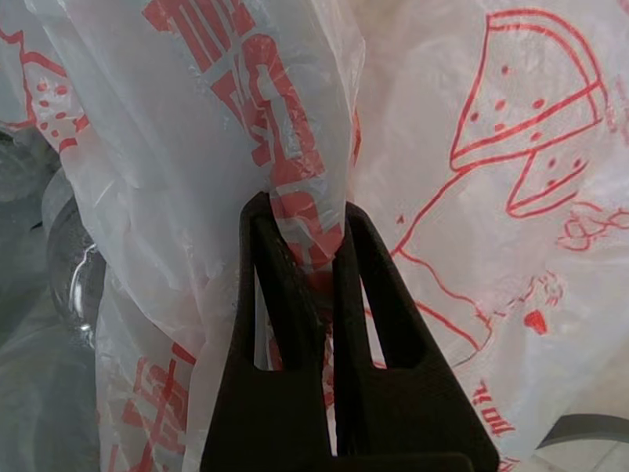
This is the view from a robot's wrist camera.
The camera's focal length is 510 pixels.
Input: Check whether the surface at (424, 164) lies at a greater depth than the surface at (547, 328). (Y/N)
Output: N
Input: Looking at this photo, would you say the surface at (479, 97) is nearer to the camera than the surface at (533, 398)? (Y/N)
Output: Y
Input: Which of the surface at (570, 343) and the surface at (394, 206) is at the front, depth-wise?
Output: The surface at (394, 206), by the look of it.
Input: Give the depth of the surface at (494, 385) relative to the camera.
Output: Close to 35.7 cm.
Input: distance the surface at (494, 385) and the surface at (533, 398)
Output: approx 2.7 cm
